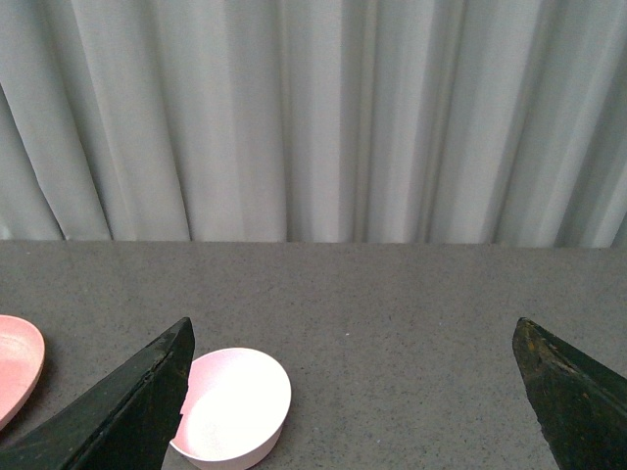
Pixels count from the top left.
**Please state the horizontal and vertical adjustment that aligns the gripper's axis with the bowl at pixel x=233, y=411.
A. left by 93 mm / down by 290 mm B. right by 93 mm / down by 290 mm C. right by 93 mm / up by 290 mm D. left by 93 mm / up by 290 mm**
A. left by 93 mm / down by 290 mm

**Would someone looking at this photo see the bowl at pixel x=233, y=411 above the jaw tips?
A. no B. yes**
A. no

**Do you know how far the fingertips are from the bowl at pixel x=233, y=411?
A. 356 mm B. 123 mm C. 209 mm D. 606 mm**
A. 356 mm

